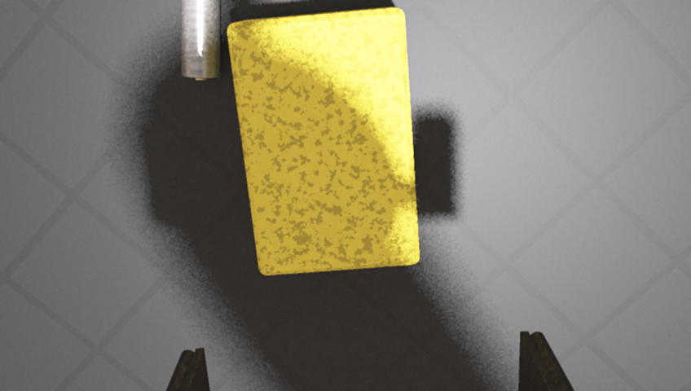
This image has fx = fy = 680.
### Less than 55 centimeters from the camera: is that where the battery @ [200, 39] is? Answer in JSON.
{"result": true}

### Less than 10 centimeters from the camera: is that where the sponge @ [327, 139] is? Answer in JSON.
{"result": false}

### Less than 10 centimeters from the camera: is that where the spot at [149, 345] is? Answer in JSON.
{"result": false}

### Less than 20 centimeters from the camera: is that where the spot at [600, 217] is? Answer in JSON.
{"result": false}

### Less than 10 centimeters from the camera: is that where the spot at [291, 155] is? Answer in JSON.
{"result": false}

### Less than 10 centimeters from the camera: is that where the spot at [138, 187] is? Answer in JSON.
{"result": false}

